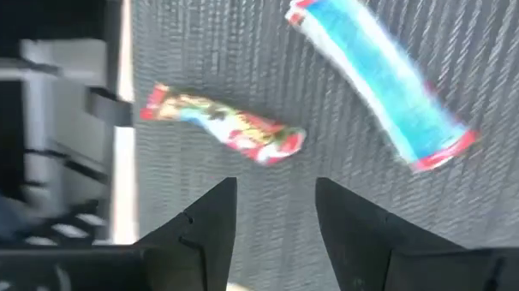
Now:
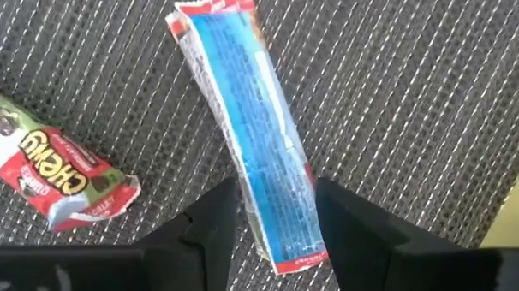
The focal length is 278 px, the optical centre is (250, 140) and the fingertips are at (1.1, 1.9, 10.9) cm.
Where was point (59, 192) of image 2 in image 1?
[260, 144]
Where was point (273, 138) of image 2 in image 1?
[388, 71]
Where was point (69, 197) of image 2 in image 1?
[266, 146]
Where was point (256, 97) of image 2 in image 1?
[368, 44]
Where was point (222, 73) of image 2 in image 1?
[338, 37]
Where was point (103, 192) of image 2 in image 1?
[282, 140]
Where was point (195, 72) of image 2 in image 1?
[317, 44]
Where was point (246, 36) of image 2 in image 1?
[347, 4]
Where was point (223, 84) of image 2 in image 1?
[341, 44]
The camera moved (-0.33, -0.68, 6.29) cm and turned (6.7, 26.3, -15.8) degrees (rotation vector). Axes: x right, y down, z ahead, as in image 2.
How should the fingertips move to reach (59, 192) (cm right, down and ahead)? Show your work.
Same point in image 1: (260, 144)
Lens distortion: small
Corrected for the turn = (260, 144) rotated by (-6.7, -26.3, 15.8) degrees = (119, 163)
Disparity in x = 119 - 59 = 60 px
Pixels from centre = 119 - 250 = -131 px
Depth = (focal length * move right - pixels from centre * move ahead) / disparity = (278 * (-0.33) - (-131) * 6.29) / 60 = (-91.74 - (-823.99)) / 60 = 732.25 / 60 = 12.2 cm
Right of the camera = (x - centre x) * depth / focal length = (59 - 250) * 12.2 / 278 = -8.4 cm
Down from the camera = (y - centre y) * depth / focal length = (192 - 140) * 12.2 / 278 = 2.3 cm
Offset = (right, down, depth) - fingertips = (-8.4, 2.3, 12.2) - (1.1, 1.9, 10.9) = (-9.5, 0.4, 1.3) cm
If I closed now, would that point be between the fingertips? no
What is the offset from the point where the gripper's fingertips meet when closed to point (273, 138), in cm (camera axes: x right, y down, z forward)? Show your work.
Same point in image 1: (388, 71)
Lens distortion: small, but the shift is too small to rely on once the turn is undone
Depth ~ 11.9 cm
Right of the camera = (x - centre x) * depth / focal length = (273 - 250) * 11.9 / 278 = 1.0 cm
Down from the camera = (y - centre y) * depth / focal length = (138 - 140) * 11.9 / 278 = -0.1 cm
Offset = (right, down, depth) - fingertips = (1.0, -0.1, 11.9) - (1.1, 1.9, 10.9) = (-0.1, -2.0, 1.0) cm
If I closed now, would that point be between the fingertips? no
